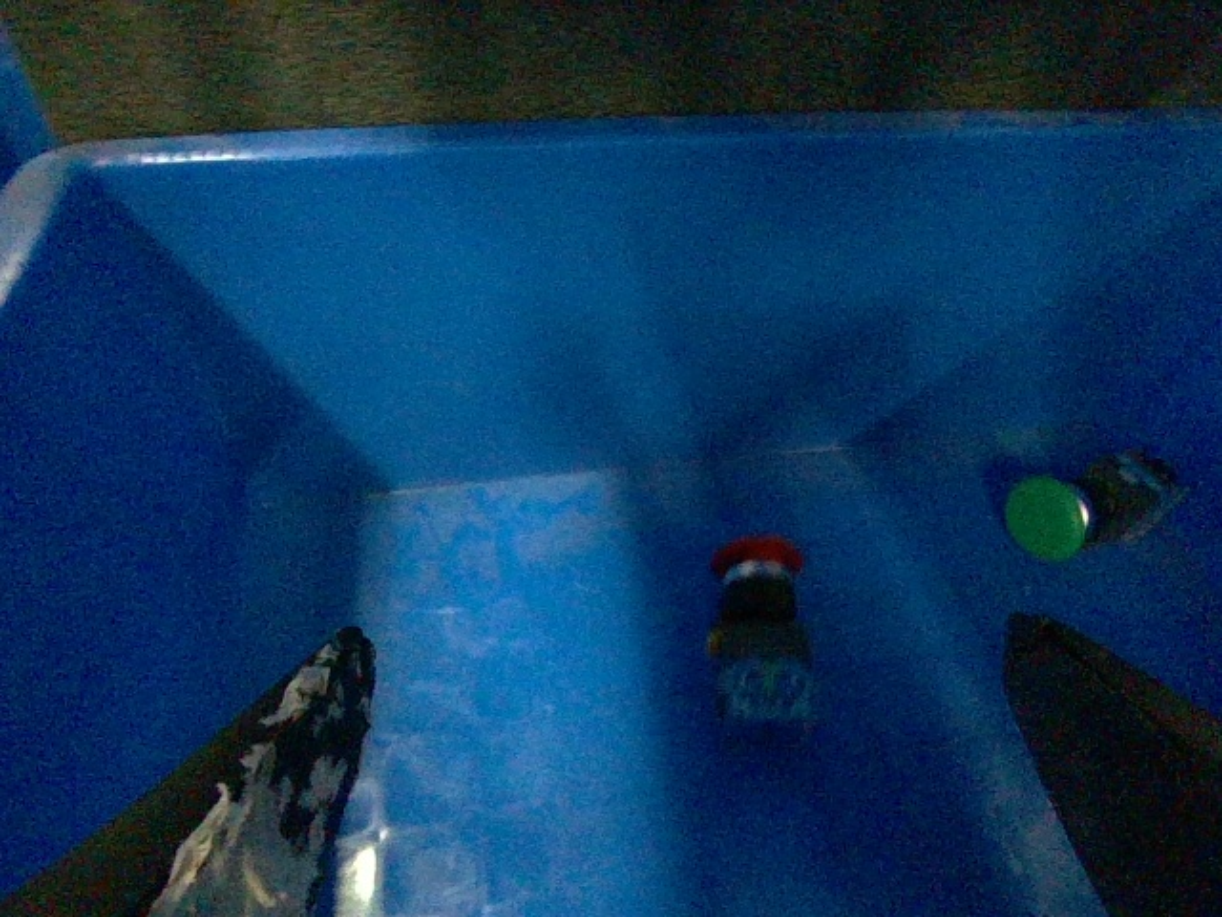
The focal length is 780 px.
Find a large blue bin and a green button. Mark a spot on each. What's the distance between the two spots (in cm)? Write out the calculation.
Large blue bin: at (451, 390), depth ≈ 31.9 cm
Green button: at (1045, 511), depth ≈ 33.3 cm
Offset in the image plane ≈ 25.8 cm
Depth offset = 33.3 − 31.9 = 1.4 cm
Total distance = √(offset in the image plane² + depth offset²) = √(25.8² + 1.4²) = 25.8 cm
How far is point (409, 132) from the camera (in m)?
0.250
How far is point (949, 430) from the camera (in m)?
0.392
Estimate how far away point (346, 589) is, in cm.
32.3
